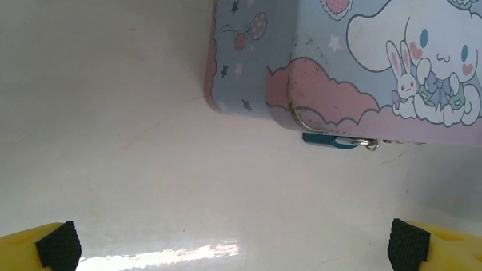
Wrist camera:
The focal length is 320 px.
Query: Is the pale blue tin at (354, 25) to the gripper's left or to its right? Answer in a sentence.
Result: Aligning the TCP with the pale blue tin at (354, 25) requires a shift to the right.
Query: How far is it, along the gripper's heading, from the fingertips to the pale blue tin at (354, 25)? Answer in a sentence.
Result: The axial distance from the jaws to the pale blue tin at (354, 25) is 0.053 metres.
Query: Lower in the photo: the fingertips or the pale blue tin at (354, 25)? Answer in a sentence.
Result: The fingertips are lower in the photo.
